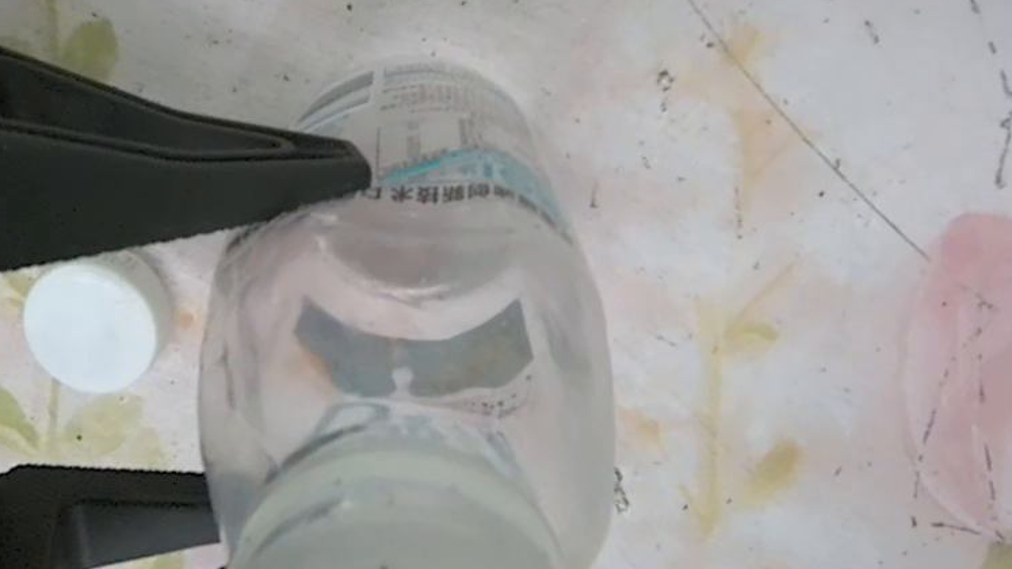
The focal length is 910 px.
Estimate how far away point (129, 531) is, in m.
0.188
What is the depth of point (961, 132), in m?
0.235
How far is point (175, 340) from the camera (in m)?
0.269
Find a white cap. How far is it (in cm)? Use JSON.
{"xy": [94, 304], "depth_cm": 25.5}
